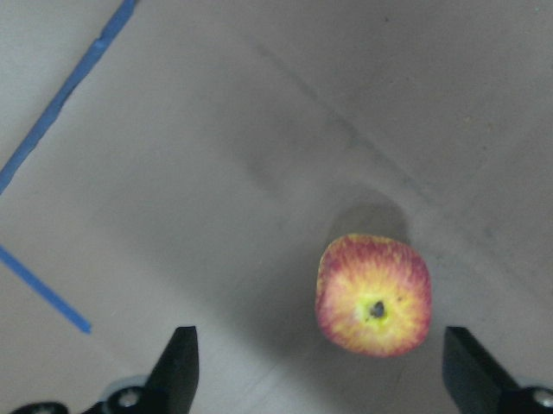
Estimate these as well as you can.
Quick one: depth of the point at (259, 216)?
Maybe 26.9 centimeters.
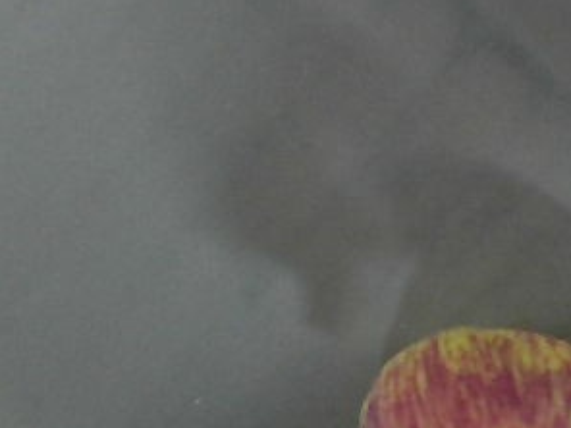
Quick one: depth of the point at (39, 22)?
Maybe 19.5 centimeters.
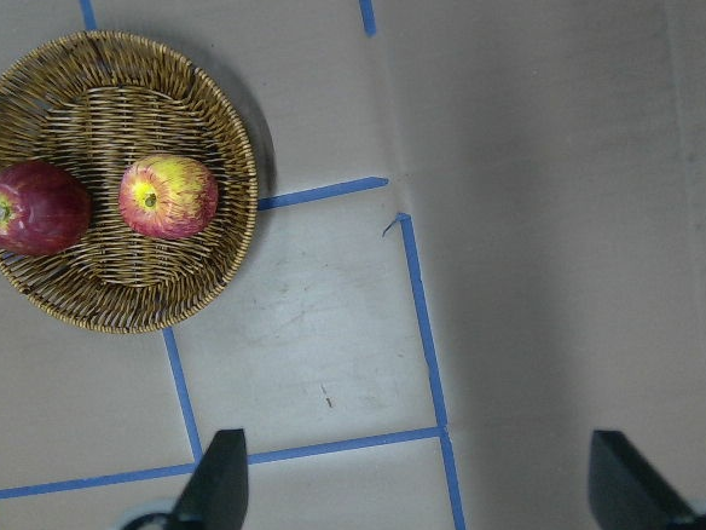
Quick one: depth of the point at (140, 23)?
Maybe 49.0 centimeters.
